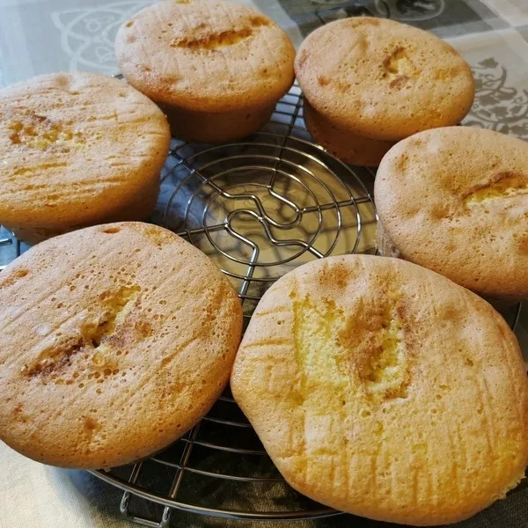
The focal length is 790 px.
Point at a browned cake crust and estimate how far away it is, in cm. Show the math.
Pixel: (383, 78)
Opposite edges: (295, 61), (473, 96)
Size in the image = sqrt((473 - 295)**2 + (96 - 61)**2) = 181 px
True size ~ 9.7 cm
Distance = focal length * true size / size in the image = 790 * 9.7 / 181 = 42.3 cm
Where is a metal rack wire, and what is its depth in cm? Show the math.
Pixel: (253, 247)
Opposite edges: (203, 511), (295, 85)
Size in the image = sqrt((295 - 203)**2 + (511 - 85)**2) = 436 px
True size ~ 23.4 cm
Distance = focal length * true size / size in the image = 790 * 23.4 / 436 = 42.4 cm
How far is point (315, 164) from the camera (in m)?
0.455
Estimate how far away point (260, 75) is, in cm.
42.7
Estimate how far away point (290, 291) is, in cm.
34.7
